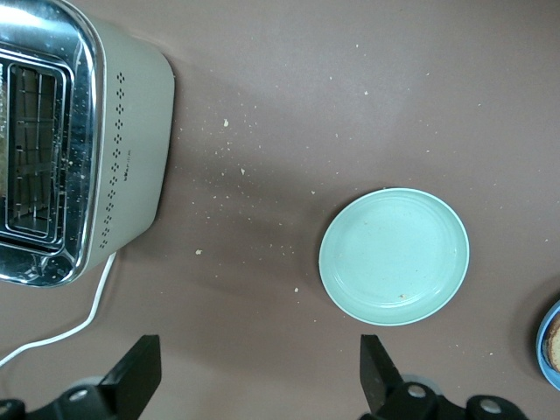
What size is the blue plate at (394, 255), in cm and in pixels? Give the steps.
True size: about 19.9 cm
Edge pixels: (319, 256), (468, 256)
Size in pixels = 468 - 319 = 149 px
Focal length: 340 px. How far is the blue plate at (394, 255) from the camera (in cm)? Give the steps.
Depth = focal length * true size / size in pixels = 340 * 19.9 / 149 = 45.4 cm
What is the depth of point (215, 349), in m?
0.529
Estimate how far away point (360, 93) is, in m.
0.421
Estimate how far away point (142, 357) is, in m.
0.131
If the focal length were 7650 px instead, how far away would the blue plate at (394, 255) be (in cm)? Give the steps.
Depth = focal length * true size / size in pixels = 7650 * 19.9 / 149 = 1021.7 cm
